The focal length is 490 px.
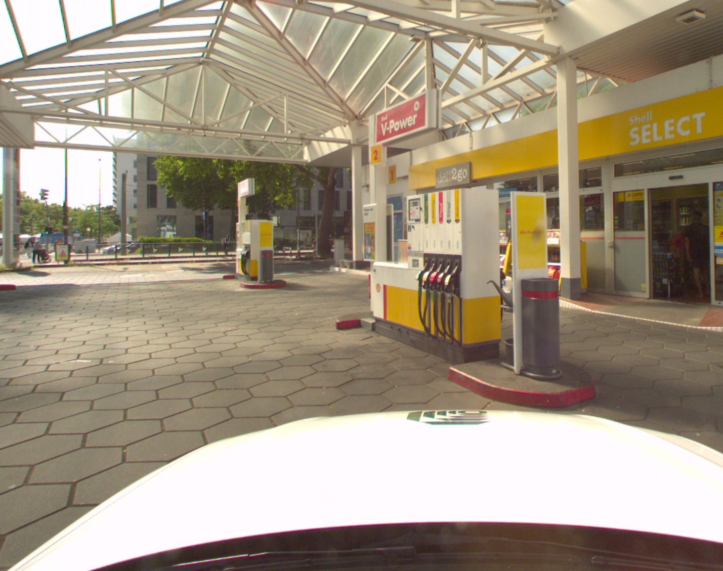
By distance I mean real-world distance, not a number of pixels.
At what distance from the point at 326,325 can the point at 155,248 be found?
47650mm

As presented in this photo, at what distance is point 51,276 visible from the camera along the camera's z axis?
72.9ft

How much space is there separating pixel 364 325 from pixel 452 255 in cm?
274

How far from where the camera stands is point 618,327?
718 cm

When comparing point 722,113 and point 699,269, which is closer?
point 722,113

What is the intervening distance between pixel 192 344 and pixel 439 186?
9.47 meters

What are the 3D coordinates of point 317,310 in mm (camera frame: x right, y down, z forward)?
(-770, 454, 10028)

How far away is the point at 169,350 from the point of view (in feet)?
23.3

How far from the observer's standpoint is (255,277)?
51.0 feet

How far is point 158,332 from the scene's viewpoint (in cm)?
836

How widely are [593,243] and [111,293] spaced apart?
12.5m

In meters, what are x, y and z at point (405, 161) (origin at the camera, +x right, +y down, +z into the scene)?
(1.63, -4.33, 16.94)

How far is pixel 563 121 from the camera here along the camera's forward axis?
29.9ft

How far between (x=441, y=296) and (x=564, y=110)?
19.5 ft

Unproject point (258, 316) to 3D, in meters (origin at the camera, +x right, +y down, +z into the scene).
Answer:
(-1.80, 0.53, 9.66)

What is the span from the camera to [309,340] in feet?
24.1

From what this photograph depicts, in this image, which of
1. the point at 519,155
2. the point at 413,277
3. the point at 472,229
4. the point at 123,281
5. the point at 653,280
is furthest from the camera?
the point at 123,281

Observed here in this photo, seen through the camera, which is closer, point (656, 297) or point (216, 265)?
point (656, 297)

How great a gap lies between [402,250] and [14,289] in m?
13.7

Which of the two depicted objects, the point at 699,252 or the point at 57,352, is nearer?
the point at 57,352

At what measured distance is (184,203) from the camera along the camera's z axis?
66449 millimetres

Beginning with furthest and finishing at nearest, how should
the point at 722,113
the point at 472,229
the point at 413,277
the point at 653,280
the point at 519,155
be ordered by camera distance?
the point at 519,155 > the point at 653,280 > the point at 722,113 > the point at 413,277 > the point at 472,229

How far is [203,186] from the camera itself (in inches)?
2473
